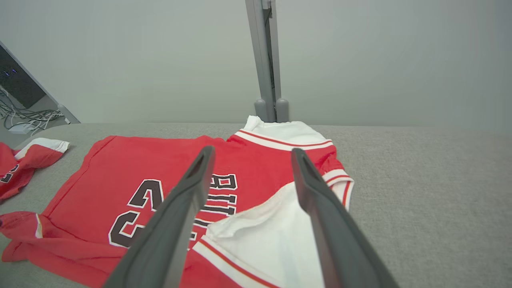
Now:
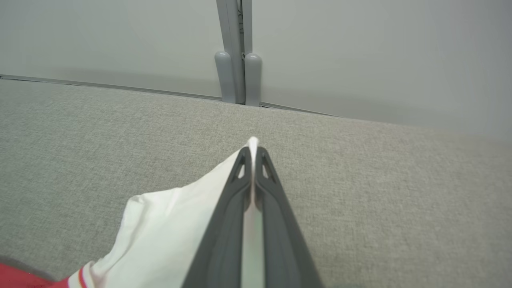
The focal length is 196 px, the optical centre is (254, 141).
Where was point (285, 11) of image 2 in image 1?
[301, 69]
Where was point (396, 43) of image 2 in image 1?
[385, 79]
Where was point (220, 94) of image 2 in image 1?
hidden
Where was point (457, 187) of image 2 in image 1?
[421, 151]
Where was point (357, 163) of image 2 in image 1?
[352, 144]
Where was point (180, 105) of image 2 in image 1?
[242, 125]
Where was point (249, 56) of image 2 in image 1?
[279, 100]
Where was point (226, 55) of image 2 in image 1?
[263, 101]
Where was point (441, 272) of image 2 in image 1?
[409, 191]
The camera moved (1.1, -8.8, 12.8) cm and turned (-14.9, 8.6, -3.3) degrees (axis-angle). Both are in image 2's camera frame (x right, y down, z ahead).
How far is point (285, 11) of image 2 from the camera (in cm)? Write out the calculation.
Same point in image 1: (301, 69)
Lens distortion: small
Without the rotation = (301, 69) rotated by (14.9, -8.6, 3.3) degrees = (281, 9)
Disparity in x = 281 - 285 = -4 px, too small to triangulate
Depth by eye ≈ 34.2 cm
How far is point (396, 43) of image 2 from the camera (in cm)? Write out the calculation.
Same point in image 1: (385, 79)
Lens distortion: small
Without the rotation = (385, 79) rotated by (14.9, -8.6, 3.3) degrees = (363, 33)
Disparity in x = 363 - 396 = -33 px
Pixels from centre = 363 - 254 = 109 px
Depth = (focal length · move right - pixels from centre · move ahead) / disparity = (196 · 1.1 - 109 · 12.8) / (-33) = (215.6 - 1395.2) / (-33) = -1179.6 / (-33) = 35.7 cm
